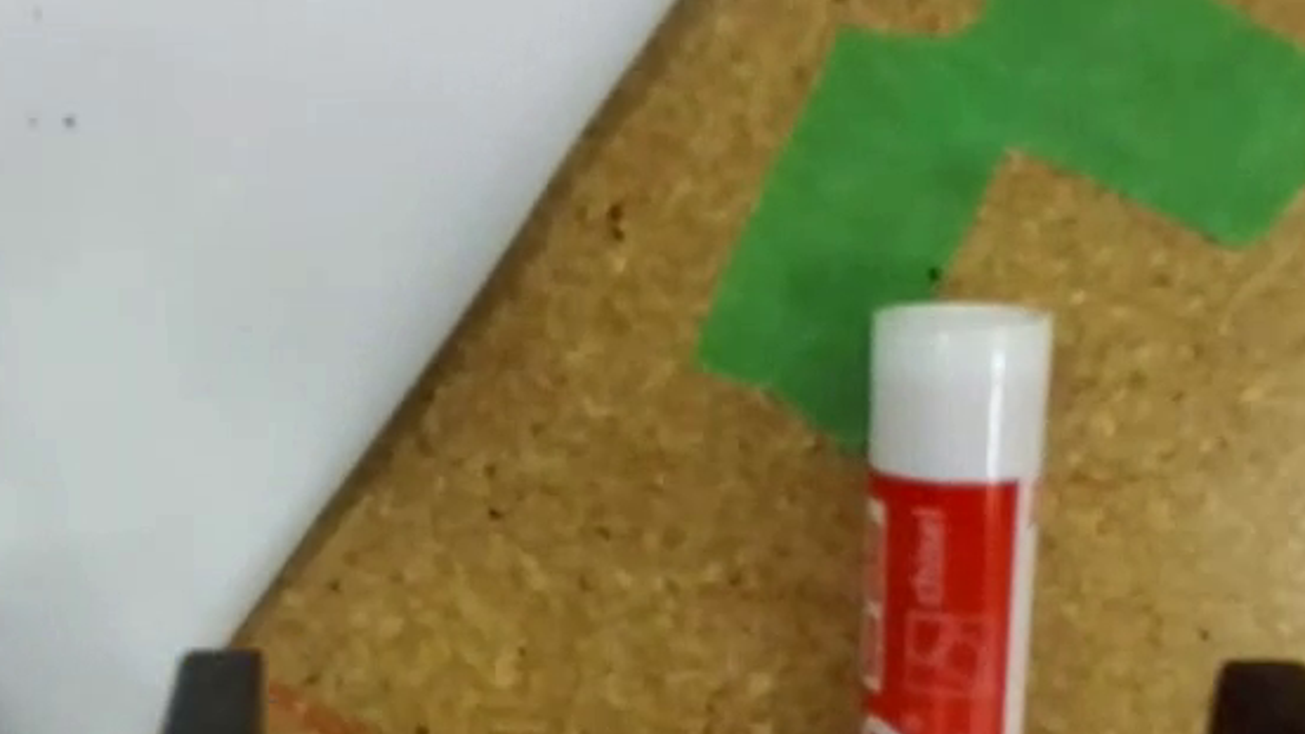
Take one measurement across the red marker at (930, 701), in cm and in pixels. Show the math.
Real size: about 1.6 cm
Edge pixels: (862, 699), (1022, 705)
Size in the image = sqrt((1022 - 862)^2 + (705 - 699)^2) = 160 px
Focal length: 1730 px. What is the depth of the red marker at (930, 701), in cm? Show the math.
Depth = focal length * real size / size in the image = 1730 * 1.6 / 160 = 17.3 cm
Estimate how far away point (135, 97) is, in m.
0.182
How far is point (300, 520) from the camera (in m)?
0.194
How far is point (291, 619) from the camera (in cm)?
19.8
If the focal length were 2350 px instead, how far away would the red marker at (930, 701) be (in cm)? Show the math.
Depth = focal length * real size / size in the image = 2350 * 1.6 / 160 = 23.5 cm
